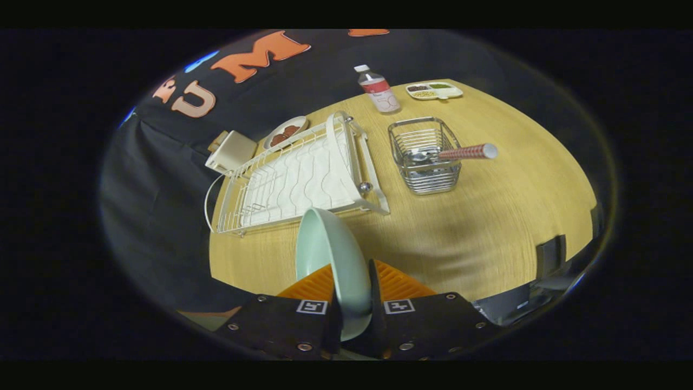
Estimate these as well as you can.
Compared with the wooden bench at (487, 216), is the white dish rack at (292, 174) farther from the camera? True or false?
true
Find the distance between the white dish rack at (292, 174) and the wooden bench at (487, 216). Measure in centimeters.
Around 41.4 centimeters.
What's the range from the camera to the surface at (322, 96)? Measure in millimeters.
It's about 554 millimeters away.
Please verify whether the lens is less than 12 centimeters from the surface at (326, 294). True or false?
true
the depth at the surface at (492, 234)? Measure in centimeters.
18.5 centimeters, roughly.
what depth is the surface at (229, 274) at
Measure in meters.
Roughly 0.428 meters from the viewpoint.
